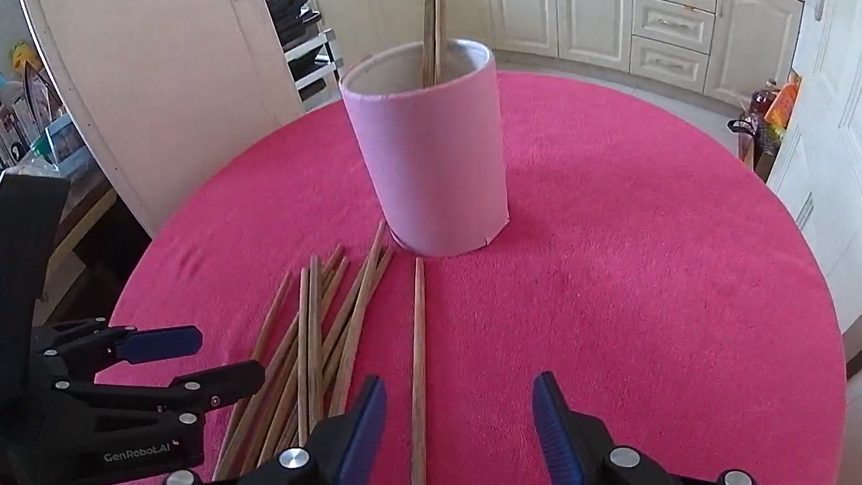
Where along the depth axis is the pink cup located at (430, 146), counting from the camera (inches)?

6.8 in from the camera.

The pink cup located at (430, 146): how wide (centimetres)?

7.0 cm

